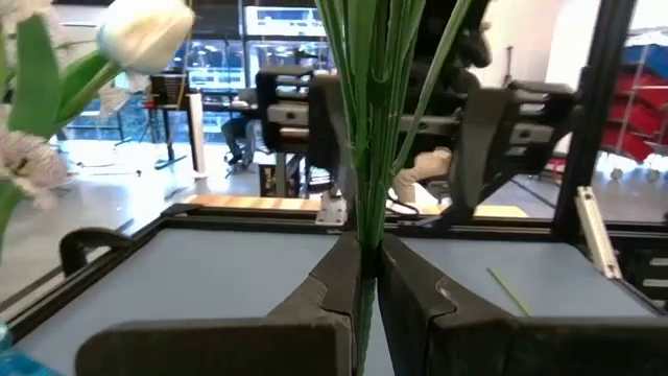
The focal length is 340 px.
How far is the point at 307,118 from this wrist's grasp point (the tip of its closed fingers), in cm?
11.7

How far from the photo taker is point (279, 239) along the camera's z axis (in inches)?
23.35

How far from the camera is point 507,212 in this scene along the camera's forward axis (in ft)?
2.368

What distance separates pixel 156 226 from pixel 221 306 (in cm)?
27.4

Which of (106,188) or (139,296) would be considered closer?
(139,296)

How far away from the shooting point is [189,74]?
3635 mm

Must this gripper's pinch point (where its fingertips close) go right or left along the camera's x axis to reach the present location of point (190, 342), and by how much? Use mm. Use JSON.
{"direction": "left", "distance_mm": 26}

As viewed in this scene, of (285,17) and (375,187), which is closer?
(375,187)

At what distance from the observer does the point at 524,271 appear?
1.663 feet

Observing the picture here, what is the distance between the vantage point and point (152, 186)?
11.133 ft

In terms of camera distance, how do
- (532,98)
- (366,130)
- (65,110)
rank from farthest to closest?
(532,98) > (65,110) > (366,130)

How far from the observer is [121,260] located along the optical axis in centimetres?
50.3

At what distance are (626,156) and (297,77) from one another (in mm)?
4998

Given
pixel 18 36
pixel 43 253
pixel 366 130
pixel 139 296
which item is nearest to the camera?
pixel 366 130

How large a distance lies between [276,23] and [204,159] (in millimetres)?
1659

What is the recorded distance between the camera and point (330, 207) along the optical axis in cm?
68.6

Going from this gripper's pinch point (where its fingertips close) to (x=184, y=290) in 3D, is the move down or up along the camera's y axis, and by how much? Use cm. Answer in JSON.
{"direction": "down", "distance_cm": 11.2}

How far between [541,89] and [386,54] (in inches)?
5.53

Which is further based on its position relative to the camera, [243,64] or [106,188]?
[243,64]

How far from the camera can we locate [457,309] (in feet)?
0.196

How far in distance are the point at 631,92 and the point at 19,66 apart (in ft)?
16.779

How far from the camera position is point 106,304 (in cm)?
41.1

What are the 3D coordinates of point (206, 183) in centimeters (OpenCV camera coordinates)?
(-135.2, -8.3, 347.9)

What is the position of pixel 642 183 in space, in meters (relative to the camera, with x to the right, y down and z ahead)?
(3.403, -0.090, 3.728)

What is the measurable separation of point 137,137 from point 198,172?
0.980m

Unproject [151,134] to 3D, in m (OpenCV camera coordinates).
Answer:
(-2.169, -0.669, 3.929)

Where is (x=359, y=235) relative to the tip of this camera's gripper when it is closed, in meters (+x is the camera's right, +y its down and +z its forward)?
(-0.003, -0.006, -0.008)
